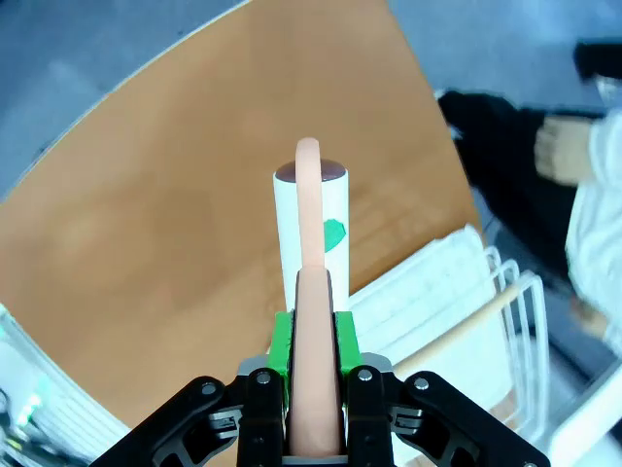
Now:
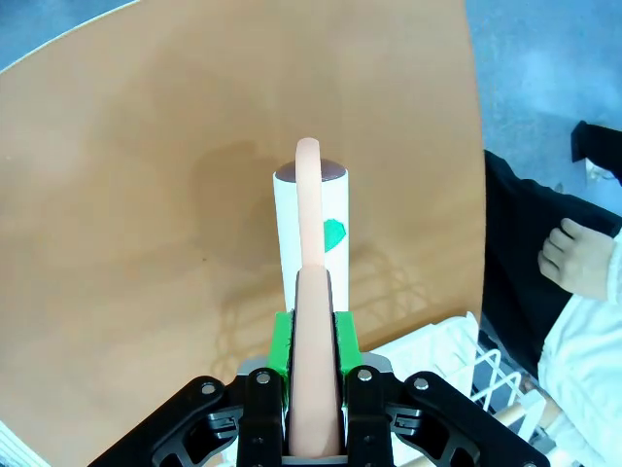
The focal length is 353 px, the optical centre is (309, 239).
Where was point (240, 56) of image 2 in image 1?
[231, 81]
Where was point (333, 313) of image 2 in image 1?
on the gripper
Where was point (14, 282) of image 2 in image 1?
[110, 274]
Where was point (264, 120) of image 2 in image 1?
[259, 117]
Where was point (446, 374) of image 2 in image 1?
[468, 284]
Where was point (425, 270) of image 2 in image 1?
[413, 196]
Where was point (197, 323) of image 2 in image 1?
[250, 271]
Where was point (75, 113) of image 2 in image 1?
[133, 146]
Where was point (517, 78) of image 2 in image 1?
[503, 17]
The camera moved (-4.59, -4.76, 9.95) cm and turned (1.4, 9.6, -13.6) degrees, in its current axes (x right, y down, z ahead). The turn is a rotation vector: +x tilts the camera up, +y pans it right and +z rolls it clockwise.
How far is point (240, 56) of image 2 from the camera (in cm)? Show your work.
Same point in image 1: (231, 81)
Lens distortion: too large to triangulate
Estimated depth ≈ 20.3 cm
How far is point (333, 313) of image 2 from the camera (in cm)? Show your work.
Same point in image 1: it moves with the camera, so can't triangulate
Estimated depth ≈ 13.8 cm
